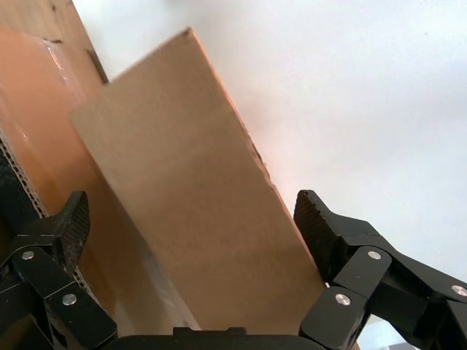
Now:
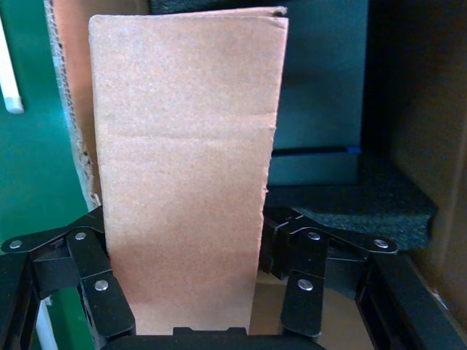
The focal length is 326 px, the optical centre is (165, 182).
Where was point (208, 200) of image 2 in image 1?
moved
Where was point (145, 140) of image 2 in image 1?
moved
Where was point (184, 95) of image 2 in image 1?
moved
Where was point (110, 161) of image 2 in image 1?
moved
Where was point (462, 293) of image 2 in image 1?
out of view
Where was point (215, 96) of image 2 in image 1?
moved
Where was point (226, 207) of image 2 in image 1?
moved
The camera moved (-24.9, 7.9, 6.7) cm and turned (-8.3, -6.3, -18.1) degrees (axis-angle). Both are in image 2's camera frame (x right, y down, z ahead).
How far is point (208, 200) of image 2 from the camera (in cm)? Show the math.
Same point in image 1: it moved, so can't triangulate
Estimated depth: about 11.1 cm
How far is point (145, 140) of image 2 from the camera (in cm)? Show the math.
Same point in image 1: it moved, so can't triangulate
Estimated depth: about 10.5 cm
